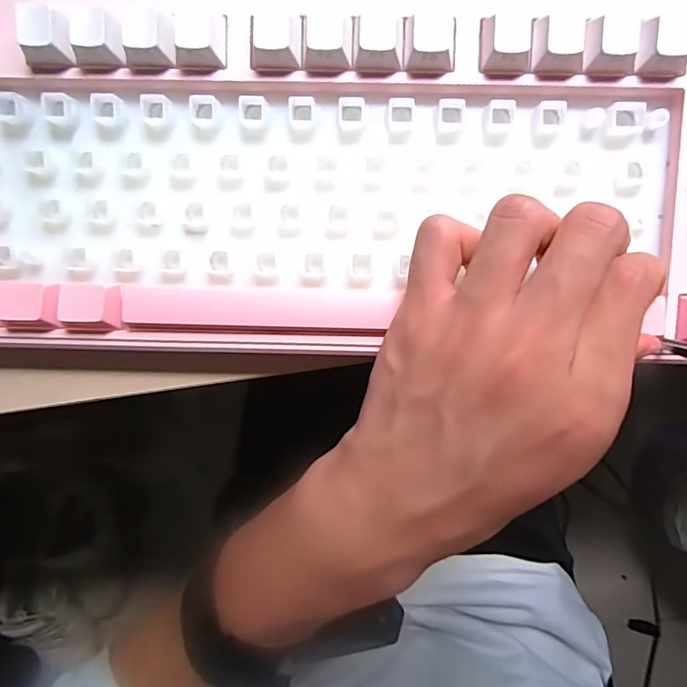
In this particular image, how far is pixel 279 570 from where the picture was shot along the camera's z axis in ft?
0.612

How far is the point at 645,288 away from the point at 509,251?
0.043m

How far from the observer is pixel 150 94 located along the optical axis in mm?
187

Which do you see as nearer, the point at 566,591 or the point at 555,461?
the point at 555,461

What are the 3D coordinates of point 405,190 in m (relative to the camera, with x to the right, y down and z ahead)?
(0.025, -0.061, 0.188)

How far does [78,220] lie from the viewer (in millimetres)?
200

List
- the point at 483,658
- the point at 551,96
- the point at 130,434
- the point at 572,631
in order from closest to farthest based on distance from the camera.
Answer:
the point at 551,96
the point at 483,658
the point at 572,631
the point at 130,434

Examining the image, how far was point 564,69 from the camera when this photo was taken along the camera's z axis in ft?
0.553

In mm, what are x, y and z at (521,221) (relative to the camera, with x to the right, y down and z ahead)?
(55, -37, 143)

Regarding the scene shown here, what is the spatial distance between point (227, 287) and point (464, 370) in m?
0.103

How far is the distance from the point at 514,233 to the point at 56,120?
0.178 m

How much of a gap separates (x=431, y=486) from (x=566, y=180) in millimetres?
128

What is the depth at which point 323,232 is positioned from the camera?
0.634ft

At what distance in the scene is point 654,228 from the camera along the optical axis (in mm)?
182

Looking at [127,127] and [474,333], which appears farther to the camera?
[127,127]

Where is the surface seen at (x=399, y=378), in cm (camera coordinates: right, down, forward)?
(2.0, 1.2, 16.6)

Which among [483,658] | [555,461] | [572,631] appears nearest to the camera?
[555,461]

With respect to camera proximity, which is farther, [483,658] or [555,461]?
[483,658]

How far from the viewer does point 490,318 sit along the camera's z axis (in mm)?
147

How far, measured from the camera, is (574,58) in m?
0.165

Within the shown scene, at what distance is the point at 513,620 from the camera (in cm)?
35.6

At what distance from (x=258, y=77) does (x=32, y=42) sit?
8.0cm

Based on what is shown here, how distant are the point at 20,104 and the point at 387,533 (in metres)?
0.210
